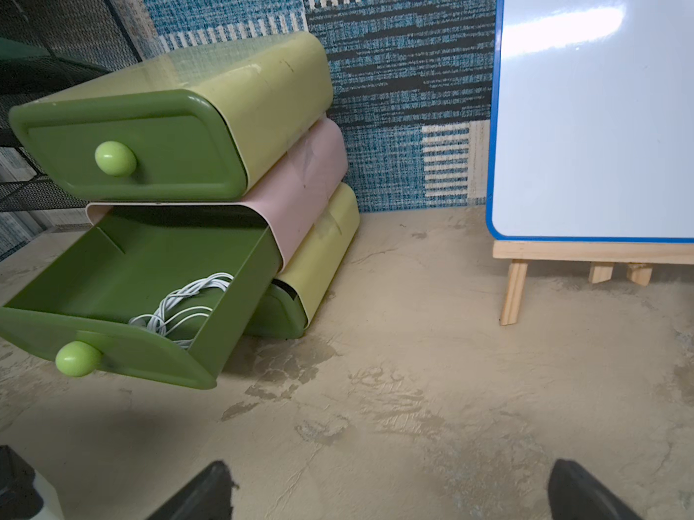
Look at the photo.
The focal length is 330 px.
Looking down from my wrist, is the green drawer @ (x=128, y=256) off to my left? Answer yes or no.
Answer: Yes
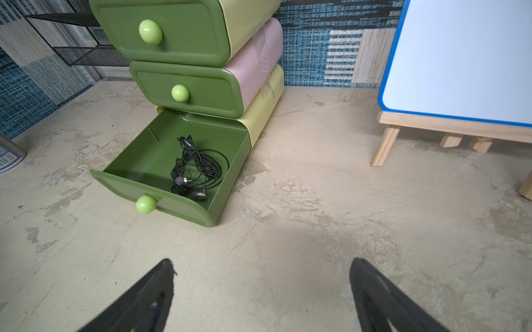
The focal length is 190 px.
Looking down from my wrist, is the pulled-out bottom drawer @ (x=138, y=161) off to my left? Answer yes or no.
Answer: Yes
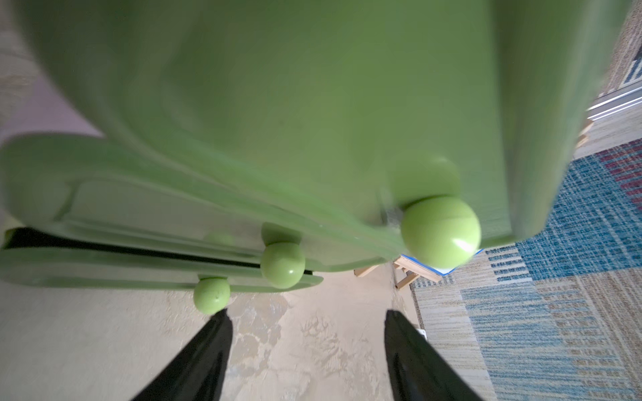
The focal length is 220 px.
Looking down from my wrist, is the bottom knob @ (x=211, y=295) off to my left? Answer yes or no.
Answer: Yes
